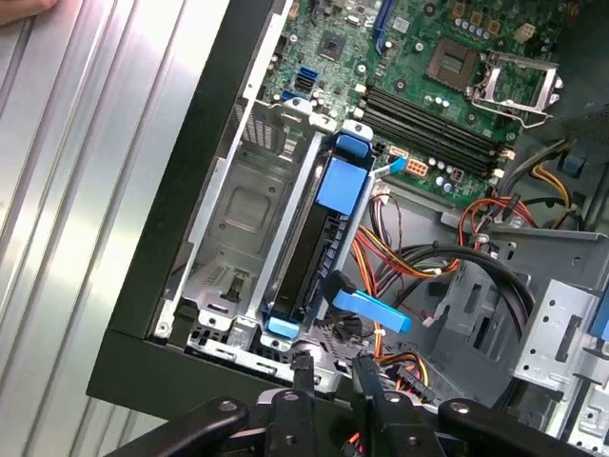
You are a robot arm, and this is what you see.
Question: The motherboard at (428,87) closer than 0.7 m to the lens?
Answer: yes

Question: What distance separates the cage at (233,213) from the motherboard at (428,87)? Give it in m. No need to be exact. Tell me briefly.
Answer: Roughly 0.22 m.

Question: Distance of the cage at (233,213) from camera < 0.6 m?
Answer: yes

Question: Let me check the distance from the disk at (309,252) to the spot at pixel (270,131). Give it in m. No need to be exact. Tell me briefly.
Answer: Approximately 0.10 m.

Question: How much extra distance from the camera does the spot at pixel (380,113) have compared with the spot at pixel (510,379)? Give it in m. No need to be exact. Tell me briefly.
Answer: It's 0.10 m farther away.

